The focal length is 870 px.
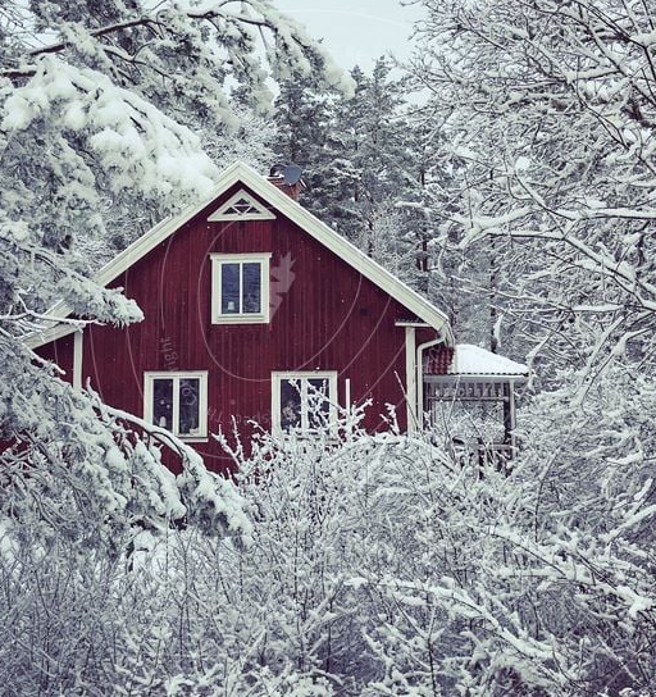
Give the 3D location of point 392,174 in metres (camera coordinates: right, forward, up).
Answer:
(0.75, 10.10, 2.02)

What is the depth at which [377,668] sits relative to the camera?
5.02 m

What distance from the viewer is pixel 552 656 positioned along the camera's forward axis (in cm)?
391

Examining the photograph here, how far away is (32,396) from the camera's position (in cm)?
524

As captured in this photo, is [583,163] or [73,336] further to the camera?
[73,336]

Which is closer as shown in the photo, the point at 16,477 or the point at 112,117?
the point at 112,117

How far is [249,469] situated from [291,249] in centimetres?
828

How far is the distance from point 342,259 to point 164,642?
400 inches

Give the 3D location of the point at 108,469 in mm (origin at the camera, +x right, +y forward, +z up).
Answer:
(-1341, 5245, -738)

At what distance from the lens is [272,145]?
34.7 ft

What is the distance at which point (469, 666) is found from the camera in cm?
474

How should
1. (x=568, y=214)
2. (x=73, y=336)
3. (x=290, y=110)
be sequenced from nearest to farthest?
(x=568, y=214) < (x=290, y=110) < (x=73, y=336)

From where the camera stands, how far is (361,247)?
14.5 meters

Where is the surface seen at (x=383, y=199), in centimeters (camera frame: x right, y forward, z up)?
(83, 1301, 224)

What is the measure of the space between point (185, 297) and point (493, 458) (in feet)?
28.9

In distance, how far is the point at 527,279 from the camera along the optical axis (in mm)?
4517

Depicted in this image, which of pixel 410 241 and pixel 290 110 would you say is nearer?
pixel 290 110

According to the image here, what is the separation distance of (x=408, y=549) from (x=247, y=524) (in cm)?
124

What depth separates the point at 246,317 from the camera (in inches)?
578

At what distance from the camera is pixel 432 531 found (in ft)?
17.2

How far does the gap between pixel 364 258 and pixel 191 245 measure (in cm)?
307

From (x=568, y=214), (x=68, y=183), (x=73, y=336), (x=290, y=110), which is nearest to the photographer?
(x=568, y=214)

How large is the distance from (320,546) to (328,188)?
8697mm
